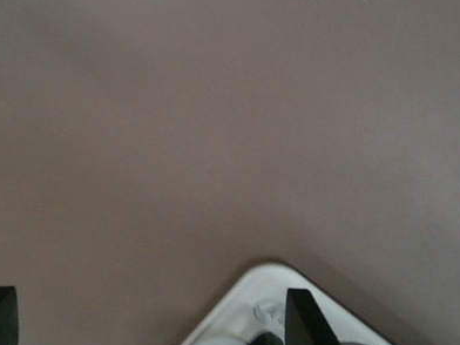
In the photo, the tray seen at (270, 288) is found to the right of the gripper.
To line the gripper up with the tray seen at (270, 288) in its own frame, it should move 9.2 cm to the right and 9.2 cm down.
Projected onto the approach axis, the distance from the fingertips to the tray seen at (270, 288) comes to 24.0 cm.
